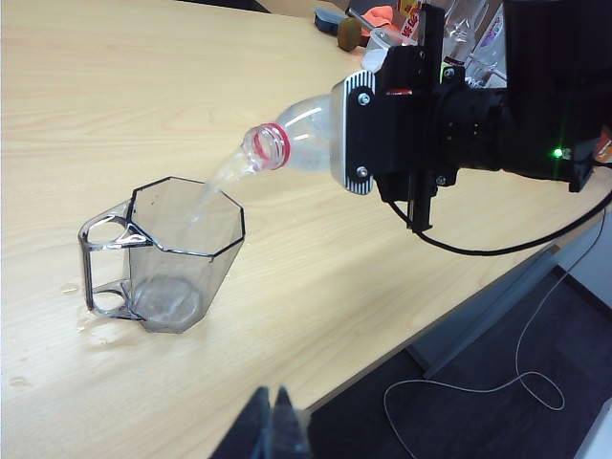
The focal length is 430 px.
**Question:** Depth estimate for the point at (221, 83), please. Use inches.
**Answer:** It's about 27.1 inches away.

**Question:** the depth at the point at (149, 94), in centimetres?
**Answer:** 58.8 centimetres.

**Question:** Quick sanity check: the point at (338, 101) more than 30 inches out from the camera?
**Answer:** no

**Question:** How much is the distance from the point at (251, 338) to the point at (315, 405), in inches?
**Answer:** My estimate is 3.0 inches.

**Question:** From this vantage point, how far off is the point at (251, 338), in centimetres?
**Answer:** 36.9 centimetres.

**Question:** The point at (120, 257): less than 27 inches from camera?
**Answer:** yes

